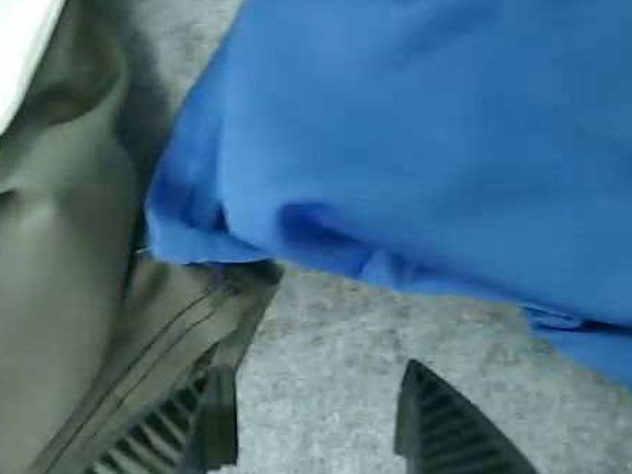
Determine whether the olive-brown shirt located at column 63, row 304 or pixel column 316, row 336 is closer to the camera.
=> olive-brown shirt located at column 63, row 304
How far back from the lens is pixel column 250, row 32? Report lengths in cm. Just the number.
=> 21
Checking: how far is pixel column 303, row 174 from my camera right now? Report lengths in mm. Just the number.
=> 199
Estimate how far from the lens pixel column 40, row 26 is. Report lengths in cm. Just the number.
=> 19
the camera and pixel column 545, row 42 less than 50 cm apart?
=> Yes
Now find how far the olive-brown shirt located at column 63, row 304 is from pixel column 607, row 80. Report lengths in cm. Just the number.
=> 18
